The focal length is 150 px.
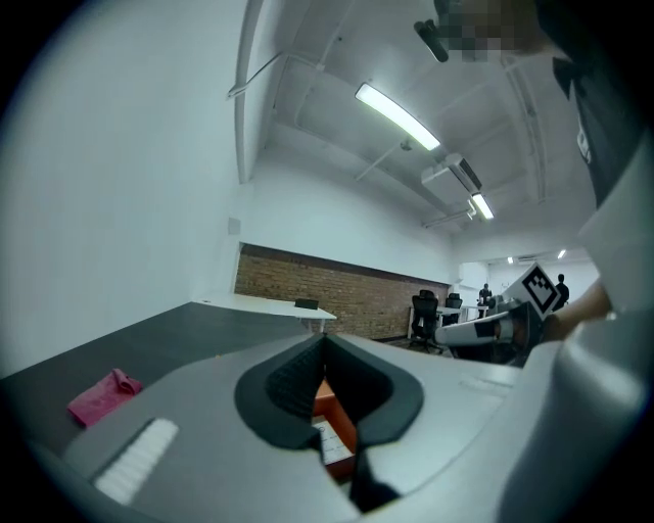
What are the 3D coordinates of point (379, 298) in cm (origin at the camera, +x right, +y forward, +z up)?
(97.4, 255.1, -68.4)

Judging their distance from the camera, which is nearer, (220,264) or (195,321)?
(195,321)

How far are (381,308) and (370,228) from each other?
1.42m

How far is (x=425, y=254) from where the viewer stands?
9.925 feet

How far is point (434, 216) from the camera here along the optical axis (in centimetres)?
308.7

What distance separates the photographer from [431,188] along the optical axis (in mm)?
1918

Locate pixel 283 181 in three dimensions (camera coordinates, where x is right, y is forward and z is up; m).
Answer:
(-0.538, 1.912, 1.056)

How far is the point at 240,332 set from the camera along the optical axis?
587 mm

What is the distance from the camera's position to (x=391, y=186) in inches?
99.30

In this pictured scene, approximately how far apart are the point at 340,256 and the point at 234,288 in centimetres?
145.1

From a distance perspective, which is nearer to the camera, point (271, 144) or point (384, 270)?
point (271, 144)

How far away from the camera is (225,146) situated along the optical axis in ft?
2.64

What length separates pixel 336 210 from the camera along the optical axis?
2203 mm

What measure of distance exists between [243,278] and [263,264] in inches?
11.68

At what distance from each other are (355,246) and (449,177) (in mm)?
1689

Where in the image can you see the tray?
[330,395]

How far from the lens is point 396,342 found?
96.54 inches

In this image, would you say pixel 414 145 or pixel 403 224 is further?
pixel 403 224
